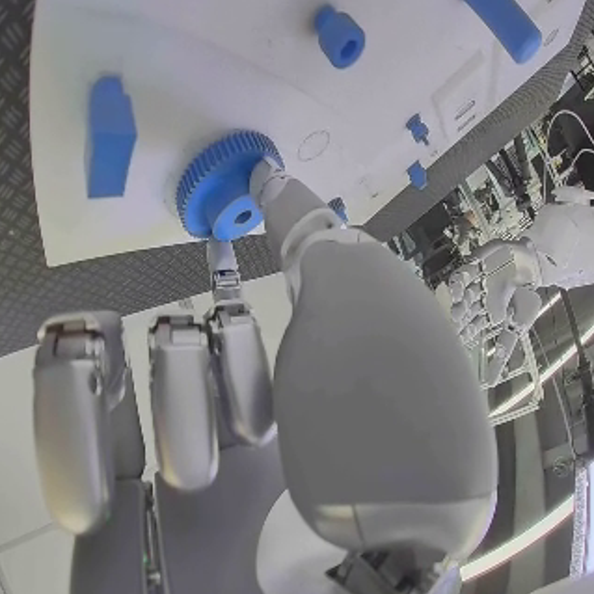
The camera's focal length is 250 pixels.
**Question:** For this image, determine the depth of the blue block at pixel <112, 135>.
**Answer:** 5.0 cm

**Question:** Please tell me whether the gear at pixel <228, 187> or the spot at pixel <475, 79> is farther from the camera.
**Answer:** The spot at pixel <475, 79>

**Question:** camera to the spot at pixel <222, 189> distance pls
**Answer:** 11.5 cm

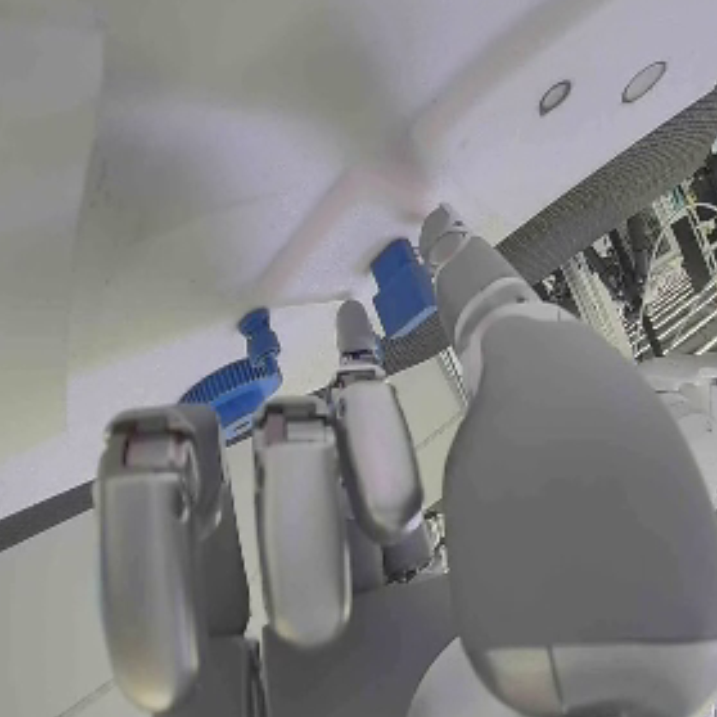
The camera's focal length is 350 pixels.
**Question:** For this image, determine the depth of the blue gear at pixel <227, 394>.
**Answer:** 17.6 cm

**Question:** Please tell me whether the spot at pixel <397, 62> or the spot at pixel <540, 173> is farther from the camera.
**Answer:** The spot at pixel <540, 173>

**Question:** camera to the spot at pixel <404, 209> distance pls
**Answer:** 12.3 cm

